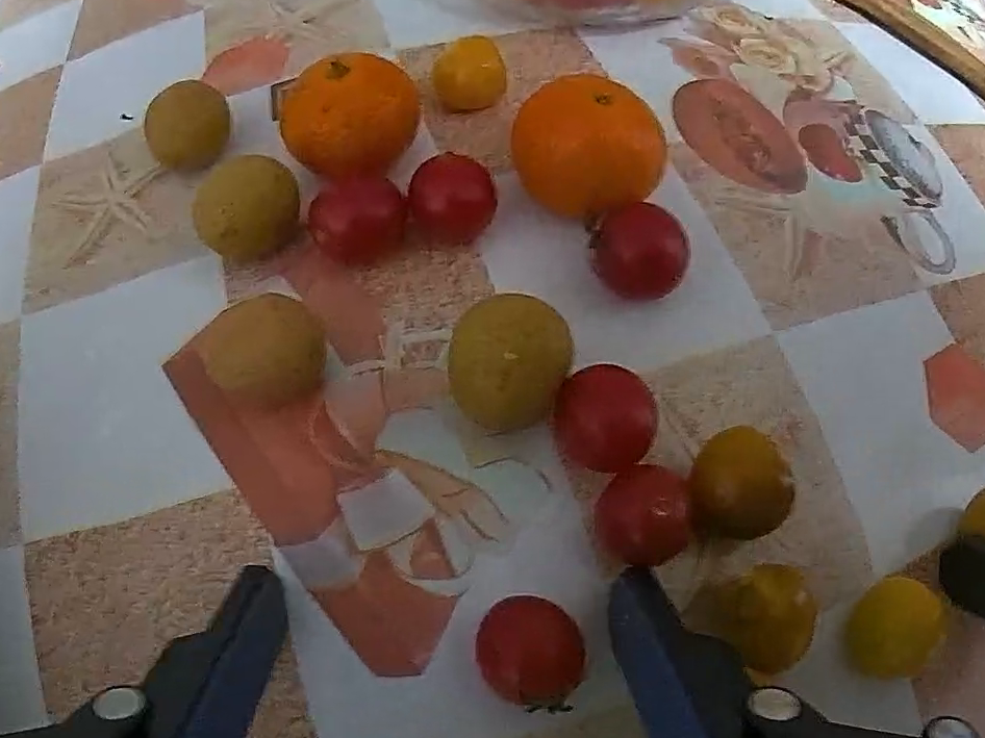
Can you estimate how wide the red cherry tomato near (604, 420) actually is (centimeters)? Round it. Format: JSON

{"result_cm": 2}

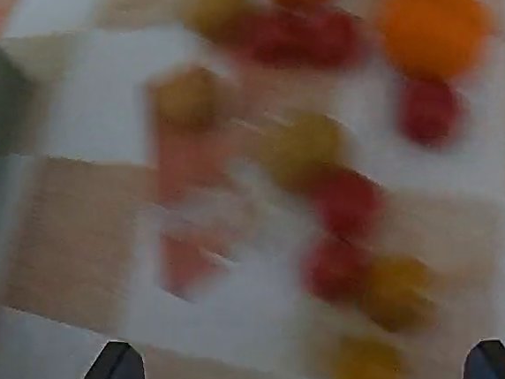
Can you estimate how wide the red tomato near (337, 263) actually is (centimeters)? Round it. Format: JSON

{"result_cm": 2}

